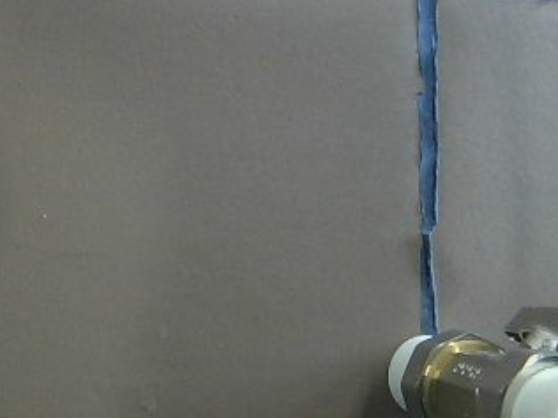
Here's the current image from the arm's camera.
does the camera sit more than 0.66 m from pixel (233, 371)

nope

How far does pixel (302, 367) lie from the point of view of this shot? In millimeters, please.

328

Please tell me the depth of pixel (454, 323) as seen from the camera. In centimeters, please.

35.0

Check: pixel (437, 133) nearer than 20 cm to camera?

nope

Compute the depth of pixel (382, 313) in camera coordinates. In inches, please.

13.4

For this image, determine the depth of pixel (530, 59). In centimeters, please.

36.5

